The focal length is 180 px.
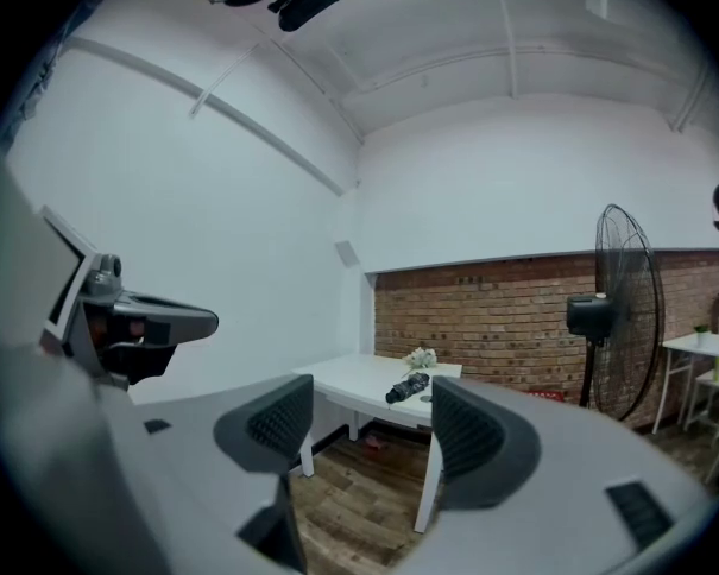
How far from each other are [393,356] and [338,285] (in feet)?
2.468

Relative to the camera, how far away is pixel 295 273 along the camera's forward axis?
1.128 meters

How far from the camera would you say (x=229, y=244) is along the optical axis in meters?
0.794

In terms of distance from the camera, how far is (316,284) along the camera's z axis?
1.275 metres

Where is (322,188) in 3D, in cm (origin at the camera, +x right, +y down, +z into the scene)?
(-31.5, -83.0, 138.0)

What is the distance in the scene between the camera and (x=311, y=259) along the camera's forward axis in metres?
1.256

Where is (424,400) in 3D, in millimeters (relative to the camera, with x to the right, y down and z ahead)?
(236, 419, 570)

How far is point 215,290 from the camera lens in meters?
0.727

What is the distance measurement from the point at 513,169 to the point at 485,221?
0.521 m

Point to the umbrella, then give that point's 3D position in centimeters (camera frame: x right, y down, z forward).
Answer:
(408, 390), at (17.9, 38.7, 60.4)

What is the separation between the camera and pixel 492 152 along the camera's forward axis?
1.004 meters

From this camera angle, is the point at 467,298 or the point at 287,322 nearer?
the point at 287,322

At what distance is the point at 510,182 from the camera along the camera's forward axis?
3.050 feet

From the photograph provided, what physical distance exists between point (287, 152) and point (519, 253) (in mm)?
1732

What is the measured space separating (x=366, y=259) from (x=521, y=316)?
1.262 metres

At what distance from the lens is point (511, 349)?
947mm

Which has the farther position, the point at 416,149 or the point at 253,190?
the point at 416,149

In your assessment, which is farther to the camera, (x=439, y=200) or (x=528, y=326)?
(x=439, y=200)
